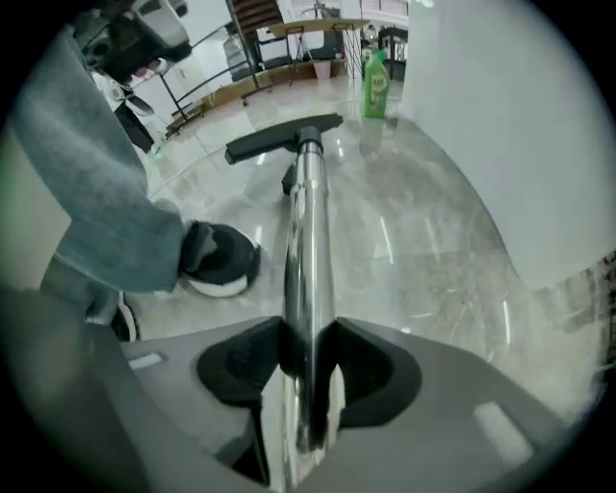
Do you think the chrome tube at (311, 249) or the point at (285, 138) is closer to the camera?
Pretty sure it's the chrome tube.
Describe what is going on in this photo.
A gripper is holding a shiny metal tube with a wide dark head at its far end, which looks like a vacuum cleaner wand, over a glossy floor. A person in loose blue-grey trousers and dark shoes with white soles stands on the left. A green bottle stands on the floor farther away, with tables and chairs in the background.
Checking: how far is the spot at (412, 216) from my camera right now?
The depth is 202 mm.
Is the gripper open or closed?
It is closed around an object held between its jaws.
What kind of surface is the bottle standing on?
A shiny grey, marbled floor
